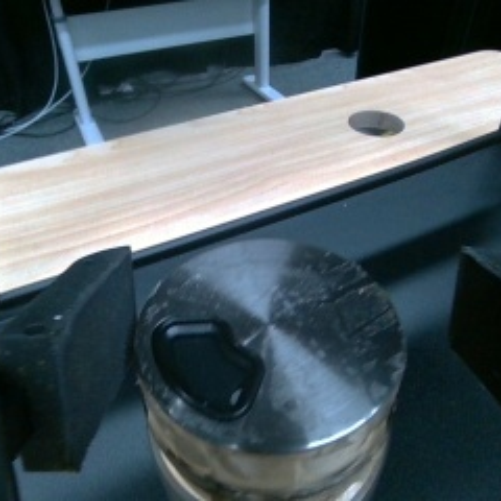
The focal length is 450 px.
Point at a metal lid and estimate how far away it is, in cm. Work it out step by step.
Pixel: (272, 347)
Opposite edges: (136, 346), (401, 346)
Size in the image = 401 - 136 = 265 px
Actual size ~ 4.3 cm
Distance from the camera = focal length * actual size / size in the image = 450 * 4.3 / 265 = 7.3 cm
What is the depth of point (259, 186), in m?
0.337
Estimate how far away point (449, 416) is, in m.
0.191
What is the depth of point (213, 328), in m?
0.076
